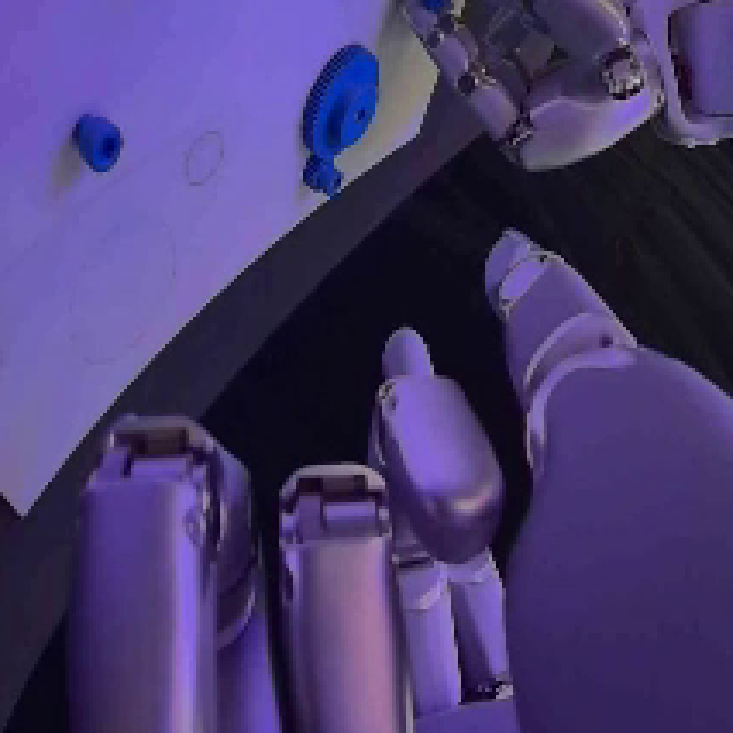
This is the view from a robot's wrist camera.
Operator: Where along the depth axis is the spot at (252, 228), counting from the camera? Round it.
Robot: 30 cm
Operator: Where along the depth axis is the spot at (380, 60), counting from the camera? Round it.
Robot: 31 cm
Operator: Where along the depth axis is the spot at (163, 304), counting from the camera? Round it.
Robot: 26 cm
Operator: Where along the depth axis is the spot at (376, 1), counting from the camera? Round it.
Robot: 26 cm
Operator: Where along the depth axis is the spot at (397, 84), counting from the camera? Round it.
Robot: 35 cm
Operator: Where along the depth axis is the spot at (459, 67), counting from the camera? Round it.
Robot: 26 cm
